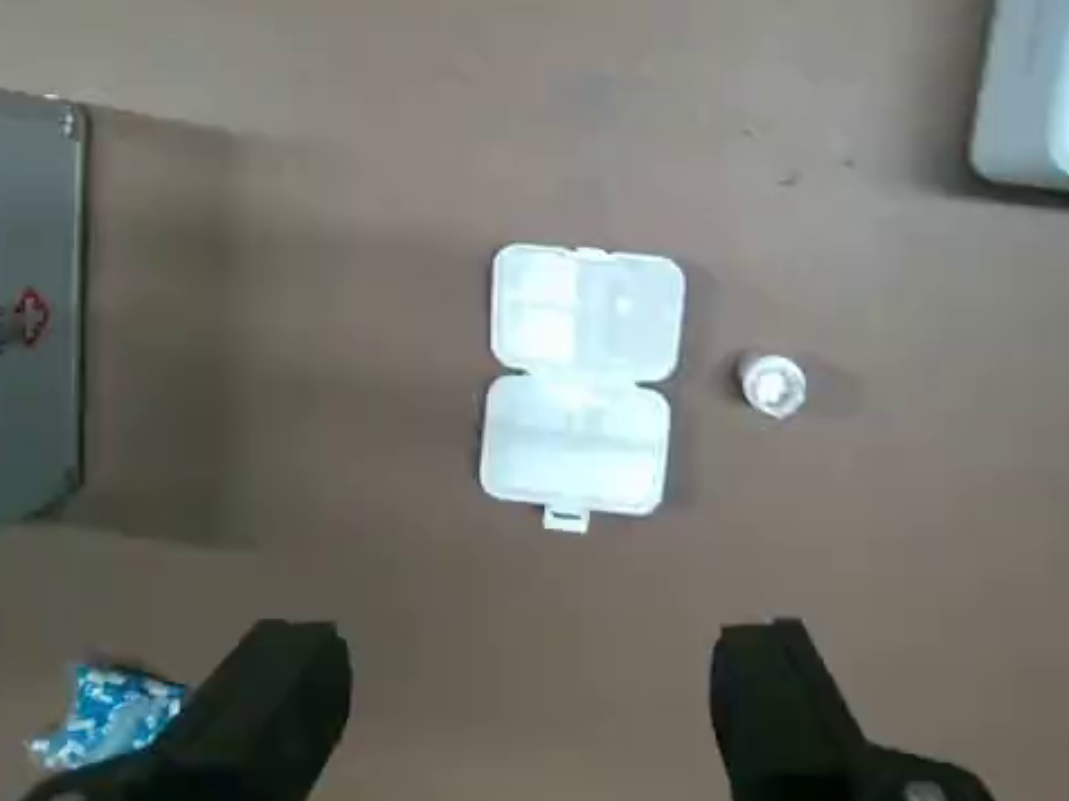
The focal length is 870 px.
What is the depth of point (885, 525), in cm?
53.8
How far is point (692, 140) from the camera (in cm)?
50.4
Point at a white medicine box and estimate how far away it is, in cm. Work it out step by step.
Position in the image: (584, 318)
Edge pixels: (572, 529), (590, 251)
Size in the image = √((590 - 572)² + (529 - 251)²) = 279 px
Real size ≈ 16.2 cm
Depth = focal length · real size / size in the image = 870 · 16.2 / 279 = 50.5 cm
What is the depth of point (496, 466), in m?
0.524
